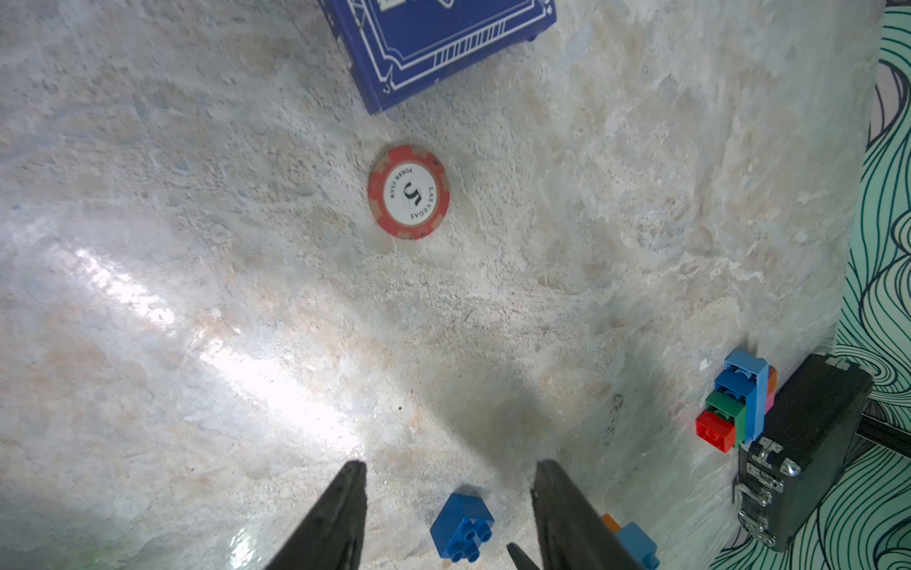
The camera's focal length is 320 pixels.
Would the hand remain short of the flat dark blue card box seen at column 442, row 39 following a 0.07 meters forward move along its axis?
Yes.
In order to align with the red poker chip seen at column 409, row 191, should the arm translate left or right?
Left.
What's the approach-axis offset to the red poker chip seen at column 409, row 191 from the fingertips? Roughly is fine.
4 inches.
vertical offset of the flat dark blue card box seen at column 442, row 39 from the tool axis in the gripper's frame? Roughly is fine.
4 inches up.
